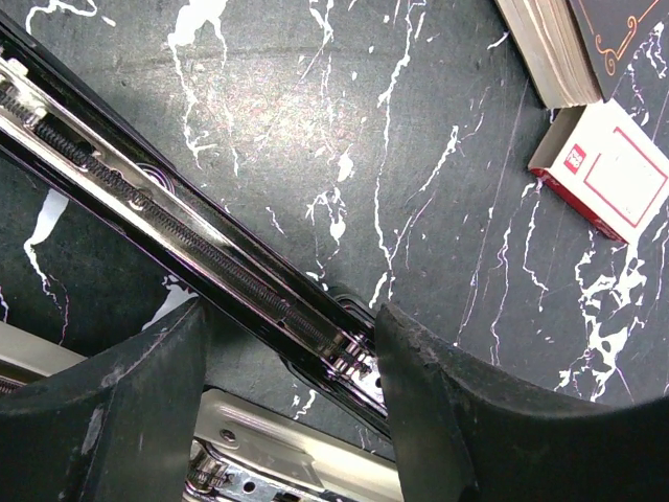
sensor-to-white-and-red staple box seen at (609, 167) distance - 20 centimetres
sensor-to-spot at (81, 258) distance - 13 centimetres
sensor-to-spot at (328, 205) distance - 16 centimetres
sensor-to-spot at (359, 435) distance - 19 centimetres
sensor-to-spot at (505, 294) distance - 21 centimetres
